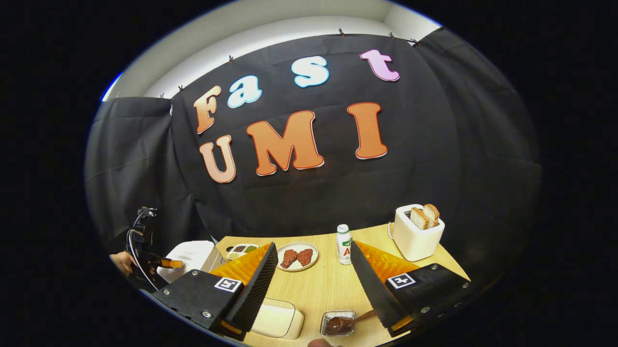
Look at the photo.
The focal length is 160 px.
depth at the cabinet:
Not in frame.
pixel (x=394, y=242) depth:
0.521 m.
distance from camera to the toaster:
0.342 m.
